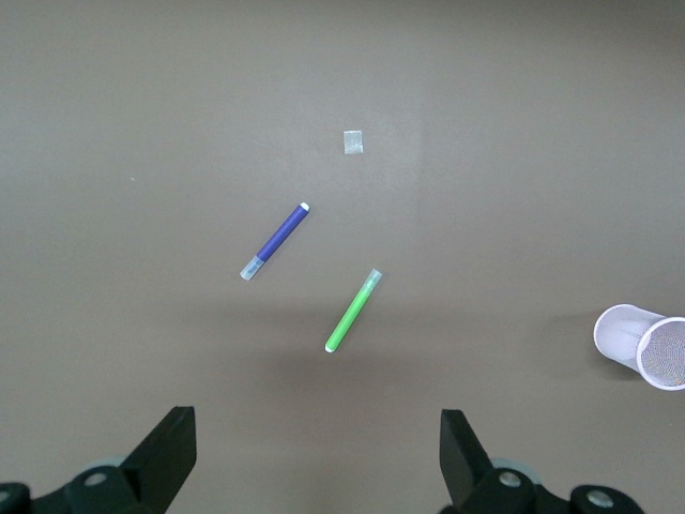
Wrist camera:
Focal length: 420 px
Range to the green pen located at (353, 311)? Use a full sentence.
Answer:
The camera sees the green pen located at (353, 311) at a depth of 0.571 m.
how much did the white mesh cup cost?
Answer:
Can't tell the price from a photo.
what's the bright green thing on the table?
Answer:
a pen or marker
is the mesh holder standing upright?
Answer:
no, it's on its side
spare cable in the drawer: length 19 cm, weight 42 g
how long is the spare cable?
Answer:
19 cm
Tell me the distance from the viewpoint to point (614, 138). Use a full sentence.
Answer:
Looking through the camera, point (614, 138) is about 0.550 m away.
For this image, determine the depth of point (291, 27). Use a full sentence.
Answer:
The depth at point (291, 27) is 0.532 m.
